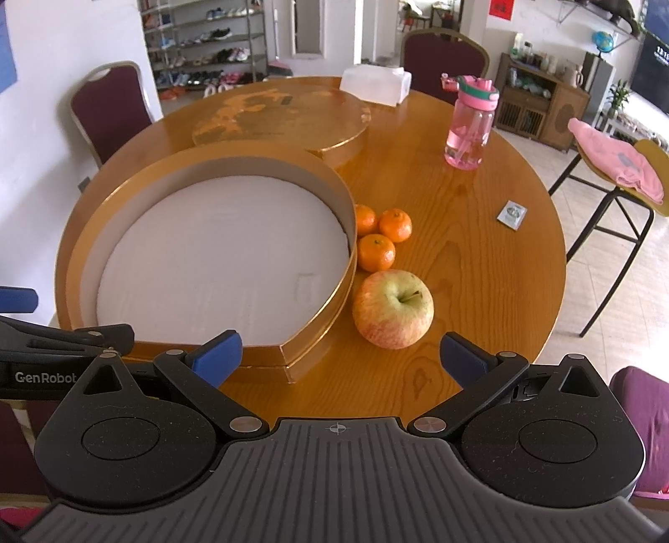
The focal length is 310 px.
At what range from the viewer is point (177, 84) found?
9.574 ft

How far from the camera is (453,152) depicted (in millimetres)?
519

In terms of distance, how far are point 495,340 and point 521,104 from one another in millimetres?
2831

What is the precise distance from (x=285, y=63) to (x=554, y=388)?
3.65 metres

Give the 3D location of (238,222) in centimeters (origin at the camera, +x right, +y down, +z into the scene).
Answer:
(-12.7, -5.4, 36.7)

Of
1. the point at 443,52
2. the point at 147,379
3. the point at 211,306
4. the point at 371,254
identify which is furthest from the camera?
the point at 443,52

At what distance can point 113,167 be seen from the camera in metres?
0.52

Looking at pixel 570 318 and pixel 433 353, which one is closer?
pixel 433 353

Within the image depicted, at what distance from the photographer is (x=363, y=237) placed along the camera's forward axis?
38.0 centimetres

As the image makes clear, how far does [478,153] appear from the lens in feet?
1.66

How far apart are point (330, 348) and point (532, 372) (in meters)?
0.25

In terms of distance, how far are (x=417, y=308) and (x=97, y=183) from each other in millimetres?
642

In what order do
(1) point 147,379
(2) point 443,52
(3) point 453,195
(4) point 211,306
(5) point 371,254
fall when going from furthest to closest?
1. (2) point 443,52
2. (3) point 453,195
3. (5) point 371,254
4. (4) point 211,306
5. (1) point 147,379

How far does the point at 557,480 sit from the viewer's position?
3.6cm

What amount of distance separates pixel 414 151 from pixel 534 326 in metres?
0.39

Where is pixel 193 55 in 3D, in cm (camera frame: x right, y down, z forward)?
(-175.1, -248.0, 273.1)

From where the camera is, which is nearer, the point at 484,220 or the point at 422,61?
the point at 484,220

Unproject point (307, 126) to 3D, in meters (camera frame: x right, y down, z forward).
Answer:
(-0.065, -0.261, 0.538)

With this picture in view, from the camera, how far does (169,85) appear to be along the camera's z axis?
115.58 inches

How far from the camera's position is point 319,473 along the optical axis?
44 mm

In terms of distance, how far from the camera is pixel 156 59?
2727 mm

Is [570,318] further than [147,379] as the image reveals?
Yes

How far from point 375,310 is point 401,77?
630 millimetres
